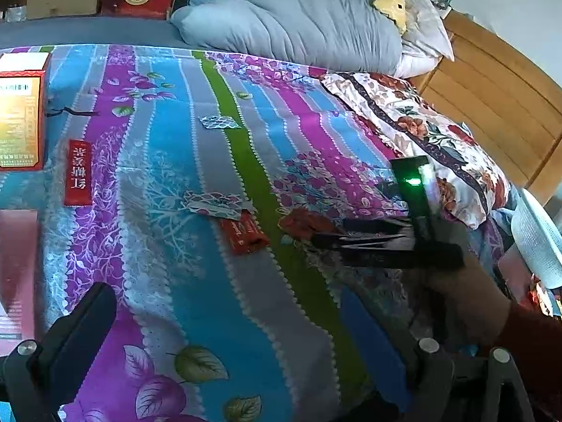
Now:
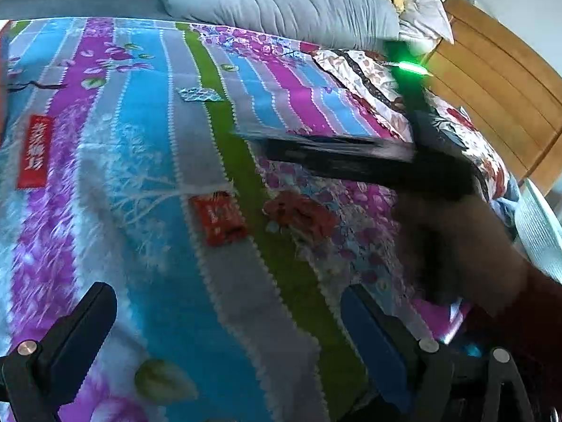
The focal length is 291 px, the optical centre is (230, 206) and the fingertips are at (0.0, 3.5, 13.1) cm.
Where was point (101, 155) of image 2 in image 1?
[138, 178]
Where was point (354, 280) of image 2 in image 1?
[358, 285]
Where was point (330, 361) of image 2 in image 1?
[340, 349]
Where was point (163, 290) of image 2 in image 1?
[198, 290]
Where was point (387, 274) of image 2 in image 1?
[387, 280]
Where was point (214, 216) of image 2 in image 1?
[238, 230]
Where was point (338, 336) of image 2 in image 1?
[345, 332]
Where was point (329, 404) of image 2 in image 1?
[341, 387]
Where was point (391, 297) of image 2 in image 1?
[392, 299]
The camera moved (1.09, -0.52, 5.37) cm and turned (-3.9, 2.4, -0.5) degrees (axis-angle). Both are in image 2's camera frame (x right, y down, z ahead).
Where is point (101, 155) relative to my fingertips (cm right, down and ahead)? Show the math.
Same point in image 1: (138, 178)
Lens distortion: too large to triangulate
Depth by eye ~ 30.4 cm
Right of the camera ~ -14.6 cm
Down from the camera ~ -5.7 cm
From the fingertips = (right, down, depth) - fingertips = (-14.6, -5.7, 30.4) - (0.0, 3.5, 13.1) = (-14.6, -9.2, 17.3) cm
Is that point where the fingertips would close? no
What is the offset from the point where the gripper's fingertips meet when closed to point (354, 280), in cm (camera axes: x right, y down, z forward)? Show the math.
Same point in image 1: (358, 285)
Lens distortion: too large to triangulate
Depth by eye ~ 28.2 cm
Right of the camera ~ 13.2 cm
Down from the camera ~ 7.9 cm
From the fingertips = (right, down, depth) - fingertips = (13.2, 7.9, 28.2) - (0.0, 3.5, 13.1) = (13.2, 4.4, 15.1) cm
Is that point where the fingertips would close? no
